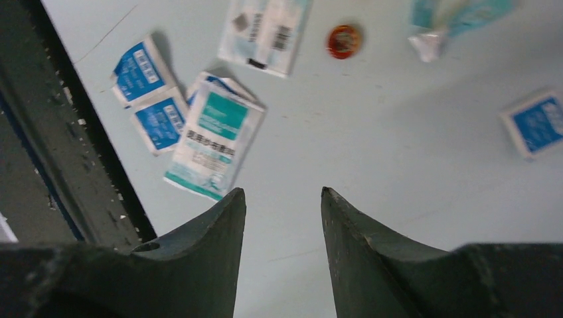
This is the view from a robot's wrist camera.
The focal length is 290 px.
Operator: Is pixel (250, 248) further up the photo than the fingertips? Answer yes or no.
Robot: no
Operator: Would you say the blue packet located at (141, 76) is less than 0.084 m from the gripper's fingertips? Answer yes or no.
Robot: no
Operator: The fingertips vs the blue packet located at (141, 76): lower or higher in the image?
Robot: lower
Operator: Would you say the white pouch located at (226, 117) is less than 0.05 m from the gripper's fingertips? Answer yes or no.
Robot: no
